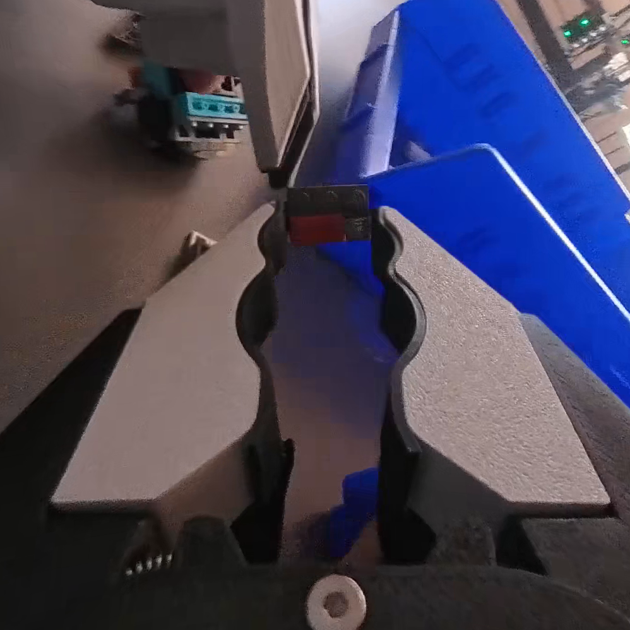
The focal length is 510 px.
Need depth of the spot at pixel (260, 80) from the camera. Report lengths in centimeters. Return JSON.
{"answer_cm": 12.1}
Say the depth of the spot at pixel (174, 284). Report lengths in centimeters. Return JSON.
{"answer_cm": 10.2}
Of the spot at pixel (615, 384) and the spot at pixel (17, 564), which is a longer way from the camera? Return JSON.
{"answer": "spot at pixel (615, 384)"}
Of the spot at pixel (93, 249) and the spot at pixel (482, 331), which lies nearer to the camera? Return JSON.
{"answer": "spot at pixel (482, 331)"}
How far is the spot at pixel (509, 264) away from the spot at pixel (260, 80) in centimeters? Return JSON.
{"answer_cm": 15.1}
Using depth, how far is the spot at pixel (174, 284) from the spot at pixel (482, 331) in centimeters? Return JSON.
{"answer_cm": 6.0}
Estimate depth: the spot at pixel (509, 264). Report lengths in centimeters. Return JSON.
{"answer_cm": 22.6}
